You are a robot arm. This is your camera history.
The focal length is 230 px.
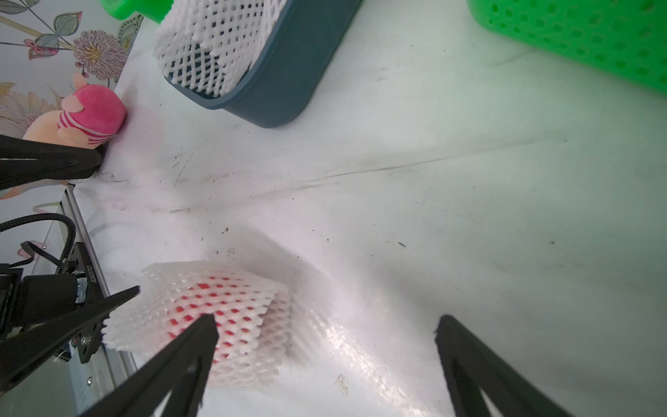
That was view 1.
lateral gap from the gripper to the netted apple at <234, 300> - Left 6.5 centimetres
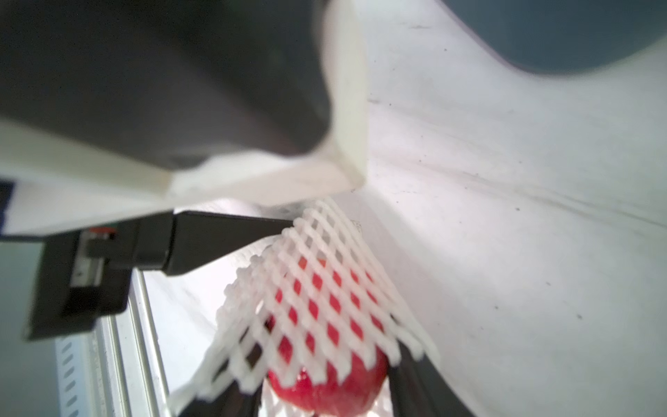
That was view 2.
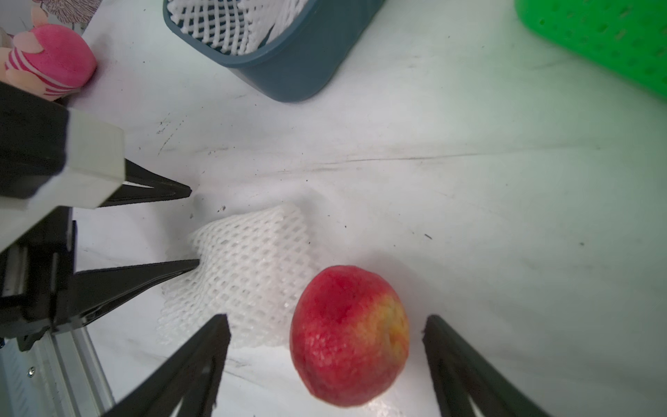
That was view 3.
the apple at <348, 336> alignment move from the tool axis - Right 0.8 centimetres, then down 0.1 centimetres
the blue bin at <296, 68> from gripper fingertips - 15.2 centimetres
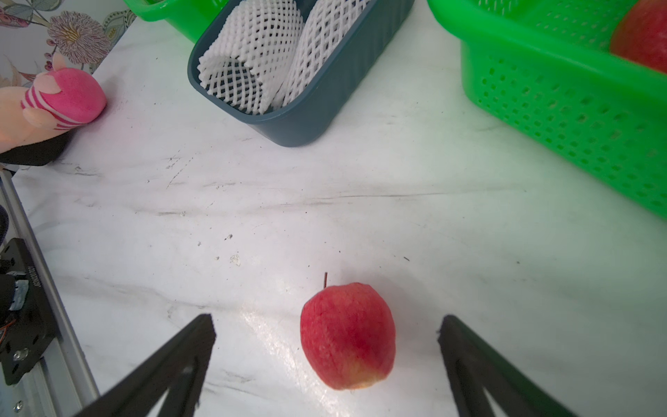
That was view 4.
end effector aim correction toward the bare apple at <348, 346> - Right 1.1 centimetres, then down 3.4 centimetres
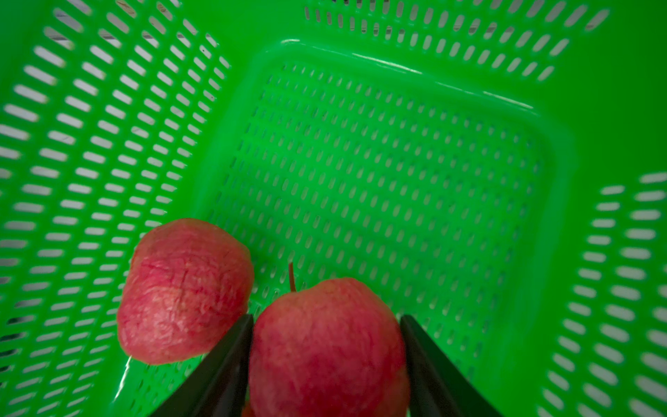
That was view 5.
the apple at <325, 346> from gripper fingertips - 2.8 centimetres
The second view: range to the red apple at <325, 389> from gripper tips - 2.0 centimetres
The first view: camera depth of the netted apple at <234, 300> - 16.3 centimetres
